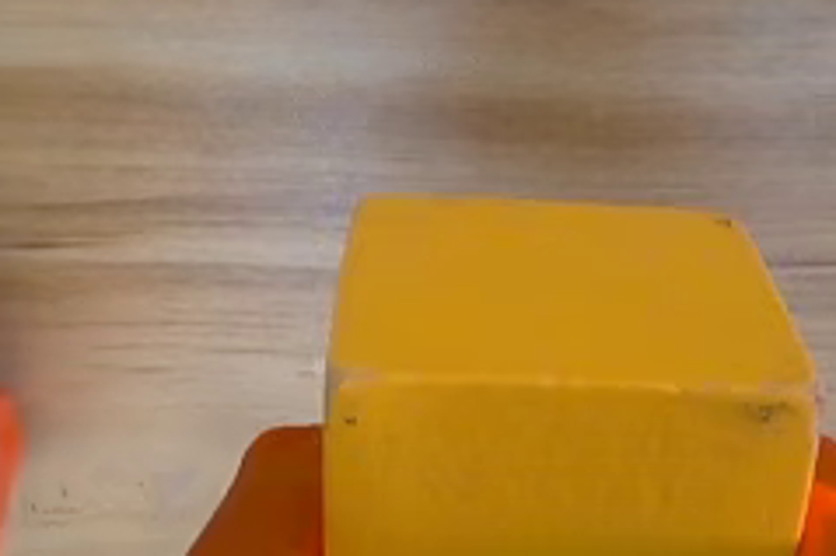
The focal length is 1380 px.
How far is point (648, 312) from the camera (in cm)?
12.1
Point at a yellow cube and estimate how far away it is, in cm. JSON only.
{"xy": [568, 393], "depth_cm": 11.0}
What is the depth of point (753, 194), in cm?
22.0
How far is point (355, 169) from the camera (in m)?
0.221
